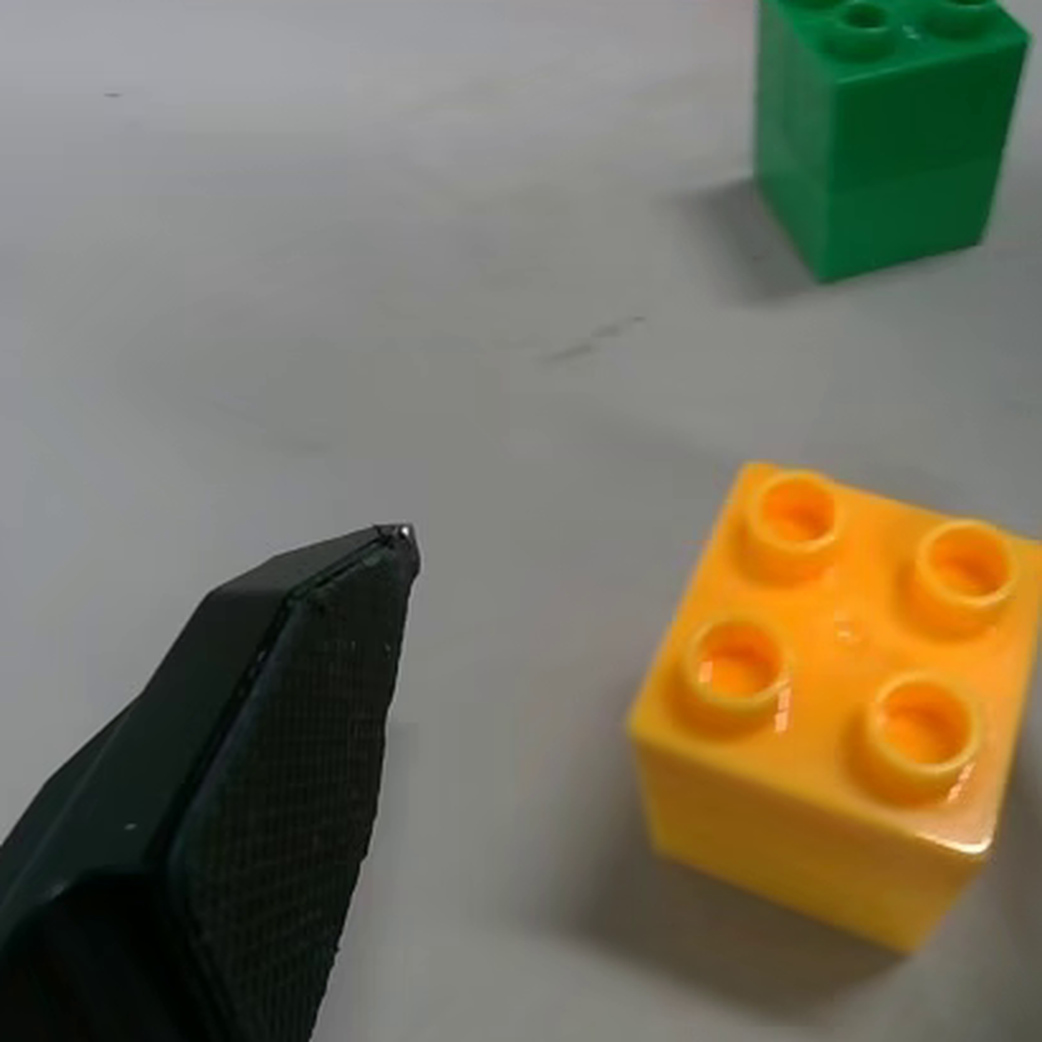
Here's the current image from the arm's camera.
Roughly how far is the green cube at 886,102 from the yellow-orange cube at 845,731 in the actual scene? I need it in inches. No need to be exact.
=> 4 in
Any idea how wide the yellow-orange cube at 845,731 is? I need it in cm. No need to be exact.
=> 3 cm
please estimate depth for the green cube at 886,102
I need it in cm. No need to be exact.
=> 14 cm
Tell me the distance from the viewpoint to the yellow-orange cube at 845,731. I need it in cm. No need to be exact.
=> 9 cm
